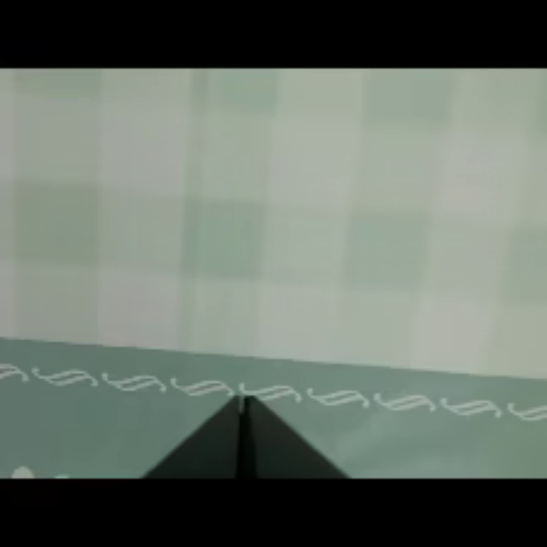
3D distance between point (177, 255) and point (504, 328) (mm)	178
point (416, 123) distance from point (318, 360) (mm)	130
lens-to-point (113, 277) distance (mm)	290
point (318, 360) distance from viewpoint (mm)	303
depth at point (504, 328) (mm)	299
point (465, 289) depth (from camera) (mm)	294
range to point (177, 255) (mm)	288
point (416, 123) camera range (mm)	273
